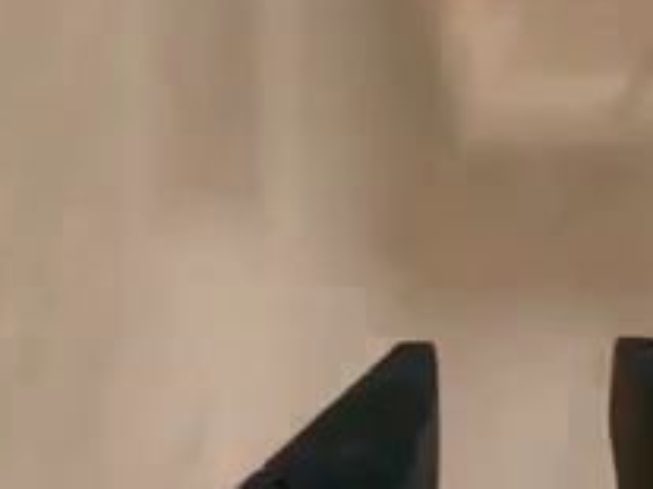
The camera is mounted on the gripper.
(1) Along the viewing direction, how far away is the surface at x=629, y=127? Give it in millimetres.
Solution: About 300 millimetres
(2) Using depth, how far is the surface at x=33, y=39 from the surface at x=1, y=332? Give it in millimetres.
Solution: About 134 millimetres
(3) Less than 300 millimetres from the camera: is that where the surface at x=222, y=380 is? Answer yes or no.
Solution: No
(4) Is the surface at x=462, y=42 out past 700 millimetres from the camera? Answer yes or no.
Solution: No
